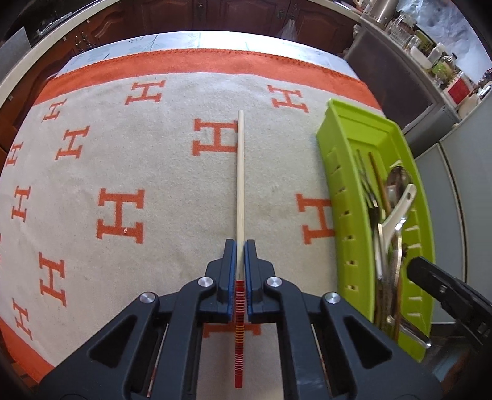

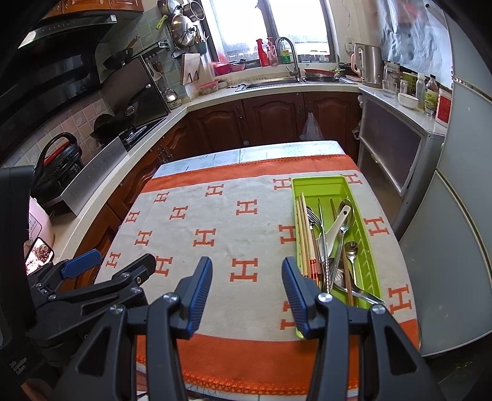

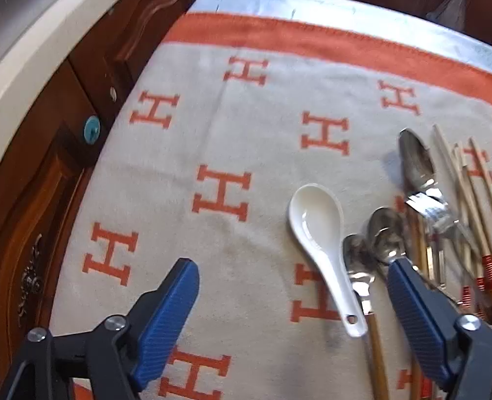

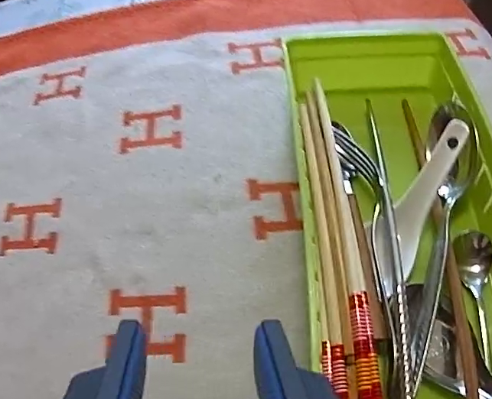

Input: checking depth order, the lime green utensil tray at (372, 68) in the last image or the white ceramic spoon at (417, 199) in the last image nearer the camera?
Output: the white ceramic spoon
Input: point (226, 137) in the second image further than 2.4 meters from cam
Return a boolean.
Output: false
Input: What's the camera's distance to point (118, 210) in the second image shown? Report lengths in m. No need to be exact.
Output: 0.55 meters
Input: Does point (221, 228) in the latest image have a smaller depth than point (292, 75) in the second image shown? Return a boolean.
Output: true
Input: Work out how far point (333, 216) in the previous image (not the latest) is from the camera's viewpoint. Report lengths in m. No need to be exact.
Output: 0.23 meters
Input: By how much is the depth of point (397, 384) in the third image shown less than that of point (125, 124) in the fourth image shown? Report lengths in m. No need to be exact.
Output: 0.16 meters
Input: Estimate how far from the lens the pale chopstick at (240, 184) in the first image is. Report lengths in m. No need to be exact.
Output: 0.15 meters
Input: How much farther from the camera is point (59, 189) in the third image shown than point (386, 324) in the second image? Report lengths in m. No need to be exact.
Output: 0.27 meters
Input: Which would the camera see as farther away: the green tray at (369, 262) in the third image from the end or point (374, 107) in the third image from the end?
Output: point (374, 107) in the third image from the end
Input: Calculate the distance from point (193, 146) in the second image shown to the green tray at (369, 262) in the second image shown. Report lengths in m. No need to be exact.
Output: 1.14 meters
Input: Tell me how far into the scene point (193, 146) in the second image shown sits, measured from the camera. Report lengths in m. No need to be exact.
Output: 1.12 meters
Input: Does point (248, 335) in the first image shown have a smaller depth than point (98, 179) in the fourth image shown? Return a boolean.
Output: true
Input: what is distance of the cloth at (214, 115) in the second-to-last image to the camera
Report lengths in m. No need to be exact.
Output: 0.28 meters
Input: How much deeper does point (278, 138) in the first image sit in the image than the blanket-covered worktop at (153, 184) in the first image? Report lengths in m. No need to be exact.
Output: 0.04 meters
